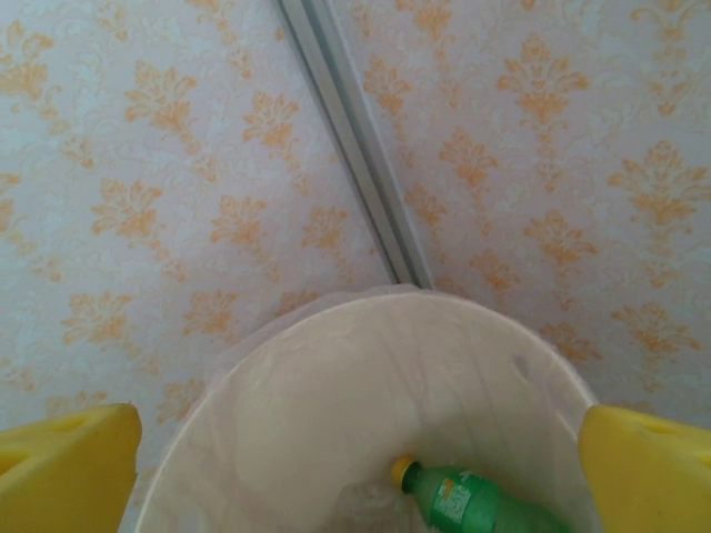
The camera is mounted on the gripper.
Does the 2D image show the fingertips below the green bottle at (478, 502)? No.
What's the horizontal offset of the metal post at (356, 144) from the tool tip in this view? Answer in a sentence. Laterally, the metal post at (356, 144) lies away from the gripper tips by 0.4 centimetres to the left.
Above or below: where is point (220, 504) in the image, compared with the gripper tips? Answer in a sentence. In the image, point (220, 504) is below the gripper tips.
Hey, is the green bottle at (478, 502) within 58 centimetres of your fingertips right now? yes
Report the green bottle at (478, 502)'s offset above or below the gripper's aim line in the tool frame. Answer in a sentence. For the arm to point straight at the green bottle at (478, 502), its up/down shift in the tool frame is 25.8 centimetres down.
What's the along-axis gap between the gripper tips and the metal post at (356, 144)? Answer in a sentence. Counting only the direction the gripper points, the metal post at (356, 144) is ahead of the jaw tips by 35.3 centimetres.
